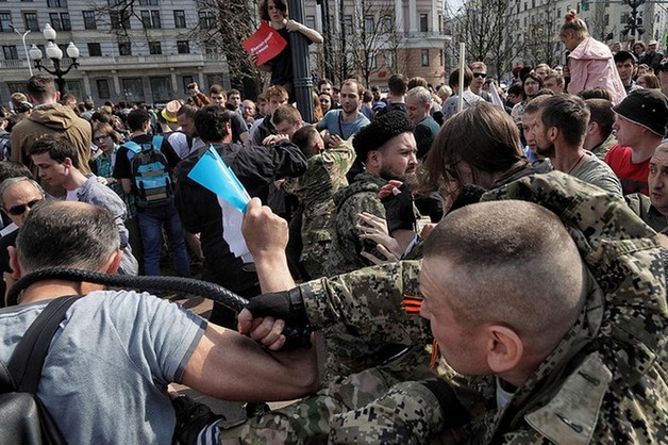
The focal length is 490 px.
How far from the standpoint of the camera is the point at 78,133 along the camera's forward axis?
16.4 feet

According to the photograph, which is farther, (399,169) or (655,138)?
(655,138)

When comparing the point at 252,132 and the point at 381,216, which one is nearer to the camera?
the point at 381,216

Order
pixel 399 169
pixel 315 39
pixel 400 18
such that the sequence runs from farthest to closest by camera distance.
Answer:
pixel 400 18 → pixel 315 39 → pixel 399 169

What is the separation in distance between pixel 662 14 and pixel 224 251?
87262 mm

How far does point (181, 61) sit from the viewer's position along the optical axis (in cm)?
6016

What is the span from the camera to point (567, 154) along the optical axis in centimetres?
310

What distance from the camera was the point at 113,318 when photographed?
1391 mm

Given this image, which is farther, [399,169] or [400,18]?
[400,18]

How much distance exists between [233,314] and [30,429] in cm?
225

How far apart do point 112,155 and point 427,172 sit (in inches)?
204

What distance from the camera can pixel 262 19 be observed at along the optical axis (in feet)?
15.4

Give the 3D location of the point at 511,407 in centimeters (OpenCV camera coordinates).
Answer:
(41, 42, 113)

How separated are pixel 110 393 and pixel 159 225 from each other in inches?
179

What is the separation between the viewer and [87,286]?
157 centimetres

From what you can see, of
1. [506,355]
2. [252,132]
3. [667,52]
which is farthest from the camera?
[667,52]

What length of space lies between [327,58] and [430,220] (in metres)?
14.3

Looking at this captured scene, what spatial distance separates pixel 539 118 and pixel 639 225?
87.6 inches

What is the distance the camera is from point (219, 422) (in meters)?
1.53

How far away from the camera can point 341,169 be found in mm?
4086

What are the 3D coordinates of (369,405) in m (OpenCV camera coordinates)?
(0.09, 0.45, 1.21)

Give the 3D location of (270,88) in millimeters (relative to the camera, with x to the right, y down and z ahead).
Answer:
(-673, -1419, 5223)

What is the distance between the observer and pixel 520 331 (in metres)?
1.04
